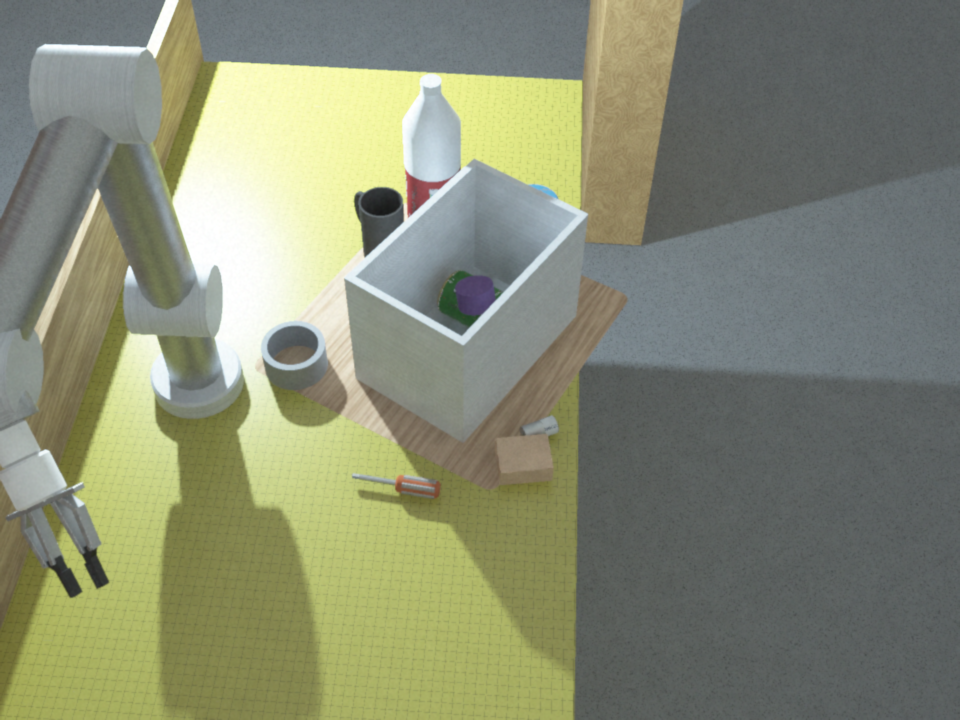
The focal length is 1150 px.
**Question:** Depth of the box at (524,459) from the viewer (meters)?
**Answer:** 1.59

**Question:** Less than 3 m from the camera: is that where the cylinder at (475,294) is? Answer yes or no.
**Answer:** yes

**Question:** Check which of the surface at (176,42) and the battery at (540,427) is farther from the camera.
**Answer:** surface at (176,42)

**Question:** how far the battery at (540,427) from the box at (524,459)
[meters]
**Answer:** 0.06

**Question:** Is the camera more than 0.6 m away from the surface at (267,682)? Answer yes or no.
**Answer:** yes

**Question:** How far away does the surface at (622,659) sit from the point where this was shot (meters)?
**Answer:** 2.37

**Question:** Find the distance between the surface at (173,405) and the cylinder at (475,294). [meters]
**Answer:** 0.46

